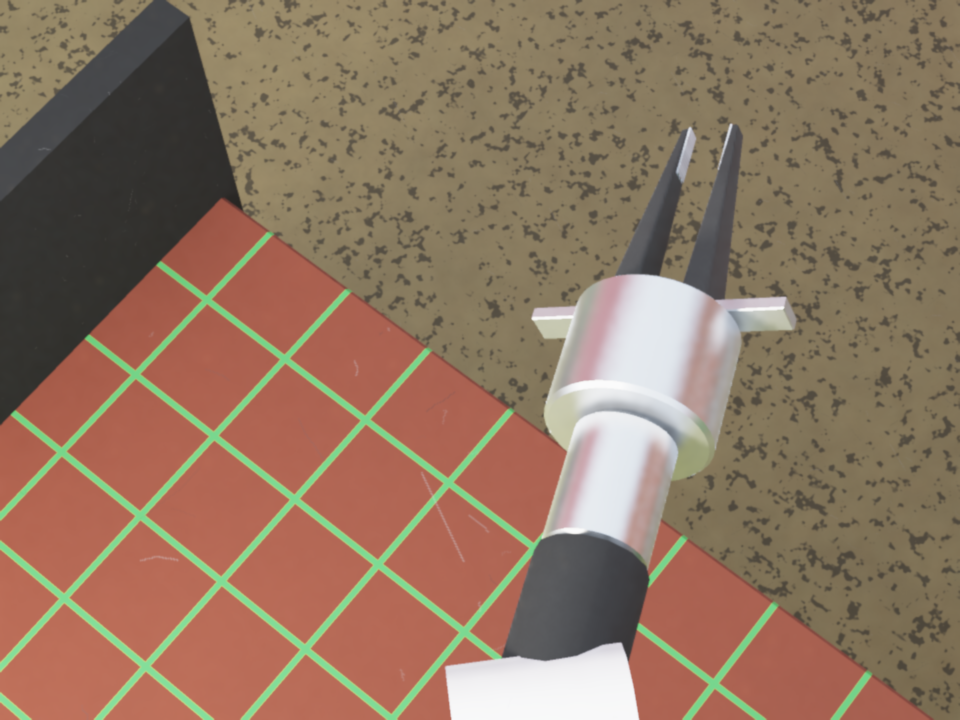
Input: Give the 3D distance separating the spot at pixel (x=255, y=329) and the spot at pixel (x=682, y=490). (in centimeters) Return JSON.
Output: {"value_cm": 79}
Input: Looking at this photo, what's the depth of the spot at pixel (x=680, y=241), in centimeters? Return JSON.
Output: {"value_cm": 183}
Input: What is the Euclidean distance between the spot at pixel (x=680, y=241) and the spot at pixel (x=803, y=138), in centimeters? Return JSON.
Output: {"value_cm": 17}
